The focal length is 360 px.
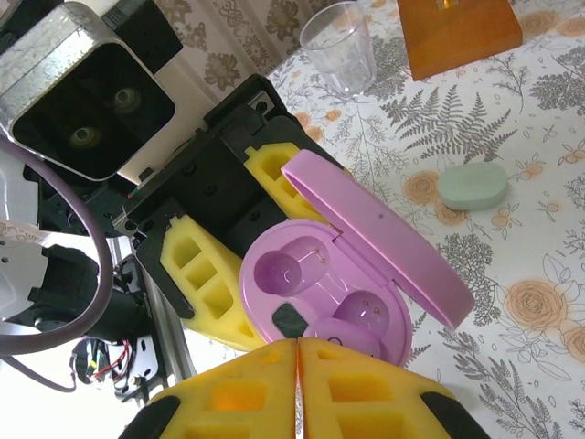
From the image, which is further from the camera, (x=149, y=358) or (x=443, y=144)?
(x=149, y=358)

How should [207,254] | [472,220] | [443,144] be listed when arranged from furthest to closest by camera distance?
1. [443,144]
2. [472,220]
3. [207,254]

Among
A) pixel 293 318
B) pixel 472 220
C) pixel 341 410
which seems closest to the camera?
pixel 341 410

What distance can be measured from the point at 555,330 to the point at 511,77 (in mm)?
270

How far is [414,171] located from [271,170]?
28.7 centimetres

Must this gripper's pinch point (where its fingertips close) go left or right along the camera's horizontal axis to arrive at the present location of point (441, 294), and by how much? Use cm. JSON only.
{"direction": "right", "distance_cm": 3.0}

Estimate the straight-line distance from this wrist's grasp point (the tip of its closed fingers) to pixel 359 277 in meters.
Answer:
0.03

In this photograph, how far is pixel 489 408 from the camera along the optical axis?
265 millimetres

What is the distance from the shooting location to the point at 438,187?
0.34m

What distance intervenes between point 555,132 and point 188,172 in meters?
0.35

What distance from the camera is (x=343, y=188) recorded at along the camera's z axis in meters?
0.08

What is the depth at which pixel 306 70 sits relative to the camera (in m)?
0.56

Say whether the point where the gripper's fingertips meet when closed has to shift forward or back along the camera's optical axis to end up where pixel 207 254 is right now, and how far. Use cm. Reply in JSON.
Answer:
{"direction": "forward", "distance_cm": 3.7}

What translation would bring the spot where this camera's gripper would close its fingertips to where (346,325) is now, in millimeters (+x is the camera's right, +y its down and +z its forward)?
(13, -6, 8)

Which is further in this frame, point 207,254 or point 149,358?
point 149,358

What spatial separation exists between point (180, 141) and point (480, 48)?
1.309 feet

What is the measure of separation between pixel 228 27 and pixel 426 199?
45.8 cm

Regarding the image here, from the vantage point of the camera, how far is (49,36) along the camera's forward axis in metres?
0.10

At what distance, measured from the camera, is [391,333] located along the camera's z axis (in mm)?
100

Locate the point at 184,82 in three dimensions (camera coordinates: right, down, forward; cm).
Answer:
(-4.6, -5.7, 14.7)

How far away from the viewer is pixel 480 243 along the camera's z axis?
1.057ft

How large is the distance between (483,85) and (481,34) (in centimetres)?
7.0

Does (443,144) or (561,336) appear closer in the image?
(561,336)

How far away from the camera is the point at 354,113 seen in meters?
0.47

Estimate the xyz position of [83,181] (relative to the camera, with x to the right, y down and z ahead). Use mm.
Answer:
(-135, -24, 225)

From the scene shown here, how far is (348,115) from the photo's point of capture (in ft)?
1.55

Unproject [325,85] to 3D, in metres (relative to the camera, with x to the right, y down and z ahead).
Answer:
(0.045, -0.196, 0.522)
